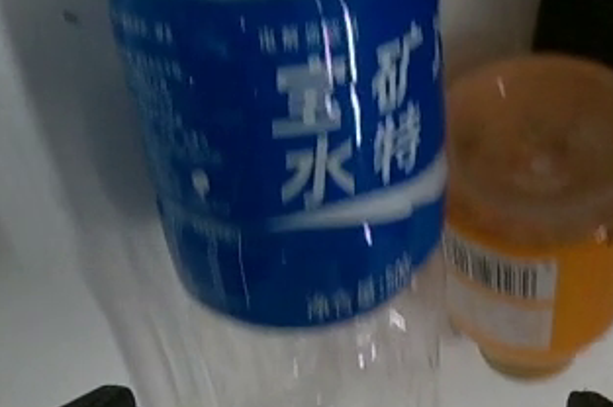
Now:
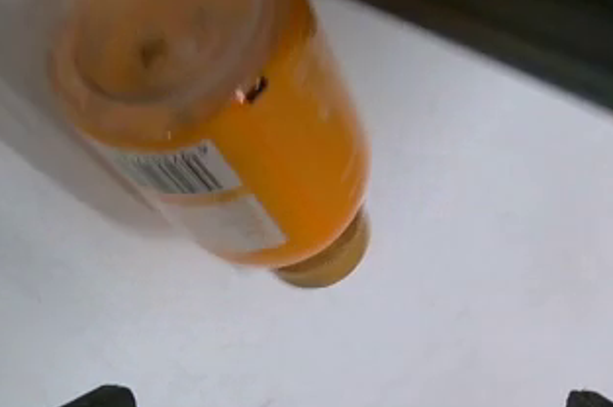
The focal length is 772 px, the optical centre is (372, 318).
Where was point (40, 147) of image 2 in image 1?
hidden
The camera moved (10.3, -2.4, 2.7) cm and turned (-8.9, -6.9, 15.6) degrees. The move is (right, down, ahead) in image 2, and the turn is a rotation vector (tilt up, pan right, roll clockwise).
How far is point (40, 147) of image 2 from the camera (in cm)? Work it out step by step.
In image 1: hidden, so can't triangulate
Estimated depth ~ 21.4 cm
